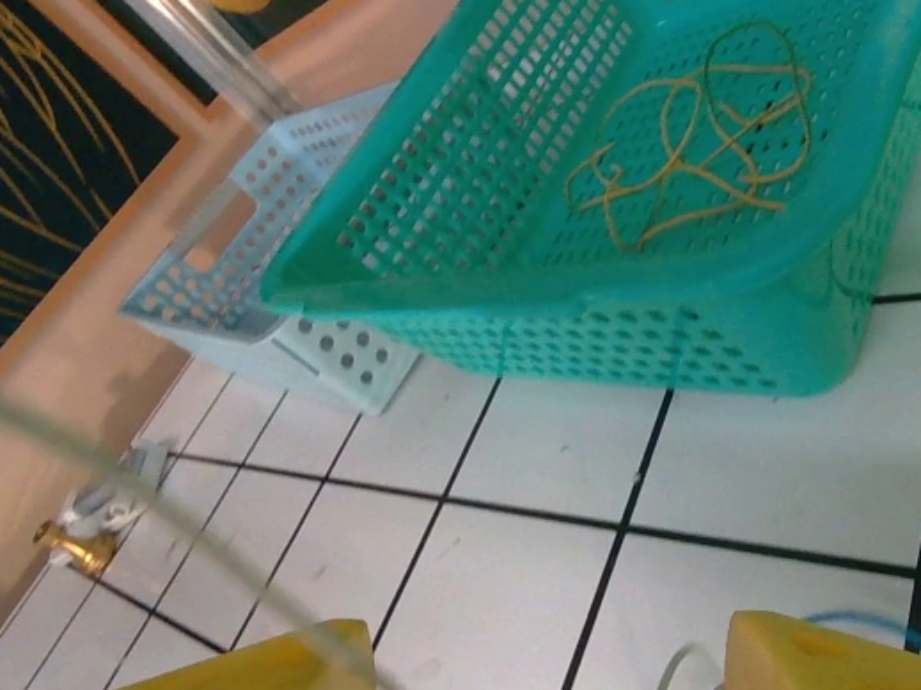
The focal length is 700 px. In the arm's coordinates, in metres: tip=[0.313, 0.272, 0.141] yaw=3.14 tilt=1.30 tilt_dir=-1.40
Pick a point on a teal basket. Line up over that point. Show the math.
Teal basket: pixel (495, 229)
Spot straight below the gripper: below the picture
Error right in the picture ≈ -0.079 m
Error up in the picture ≈ 0.292 m
Picture right, in the arm's axes = (cos(yaw), sin(yaw)) = (cos(3.14), sin(3.14)) = (-1.000, 0.002)
Picture up, in the arm's axes = (-sin(yaw), cos(yaw)) = (-0.002, -1.000)
Move = error right × picture right + error up × picture up = -0.079 × (-1.000, 0.002) + 0.292 × (-0.002, -1.000) = (0.078, -0.292) m
Goal = tip + move = (0.313, 0.272) + (0.078, -0.292) = (0.391, -0.020) m
Distance to move = √(0.078² + (-0.292)²) = 0.302 m
Lined up to begin with (within 0.02 m)? 0.302 ≥ 0.02, so no
